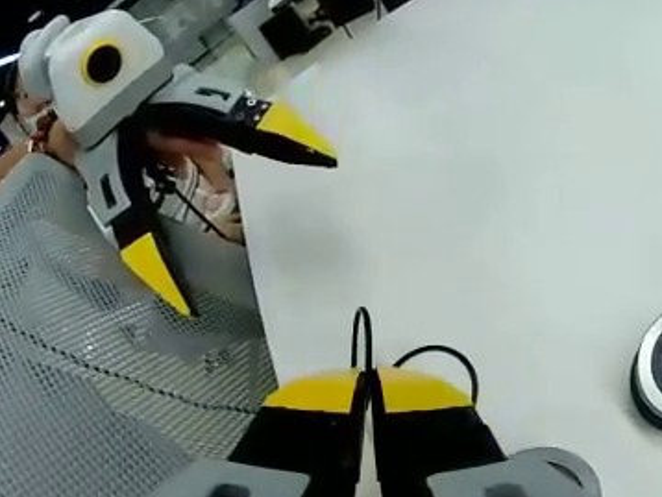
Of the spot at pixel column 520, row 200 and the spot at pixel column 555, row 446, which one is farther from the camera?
The spot at pixel column 520, row 200.

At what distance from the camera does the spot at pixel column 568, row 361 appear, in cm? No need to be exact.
About 13 centimeters.

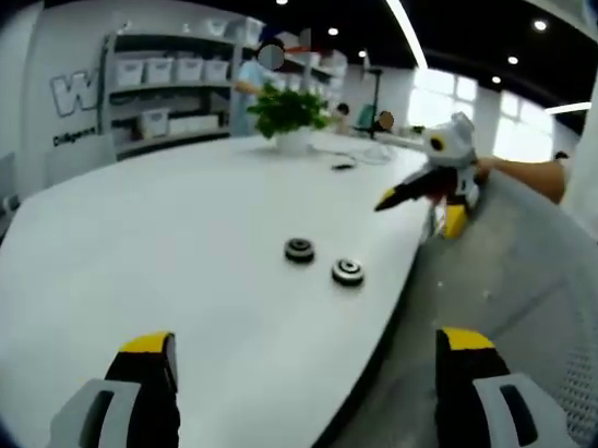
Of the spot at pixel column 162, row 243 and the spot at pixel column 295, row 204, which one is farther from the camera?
The spot at pixel column 295, row 204.

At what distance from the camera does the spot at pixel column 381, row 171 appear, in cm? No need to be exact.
About 86 centimeters.

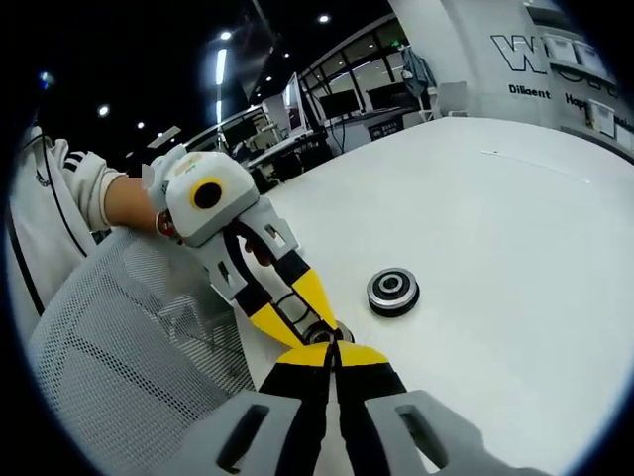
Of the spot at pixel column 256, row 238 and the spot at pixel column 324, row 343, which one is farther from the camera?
The spot at pixel column 256, row 238.

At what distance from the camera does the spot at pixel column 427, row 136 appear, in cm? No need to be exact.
About 58 centimeters.

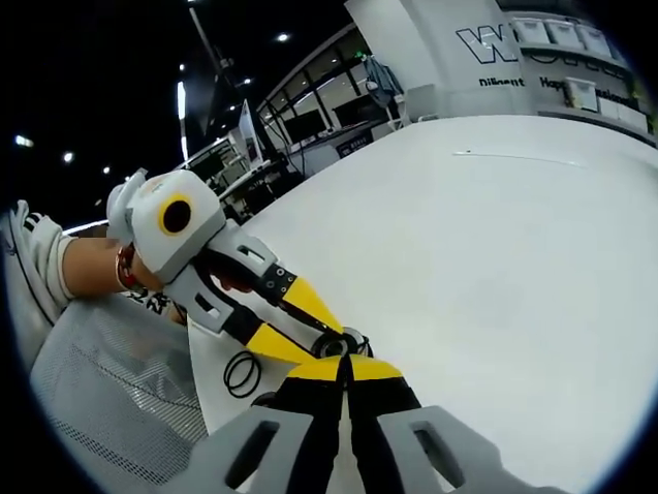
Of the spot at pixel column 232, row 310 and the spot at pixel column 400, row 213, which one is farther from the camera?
The spot at pixel column 400, row 213.

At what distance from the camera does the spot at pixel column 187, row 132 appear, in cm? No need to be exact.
About 333 centimeters.

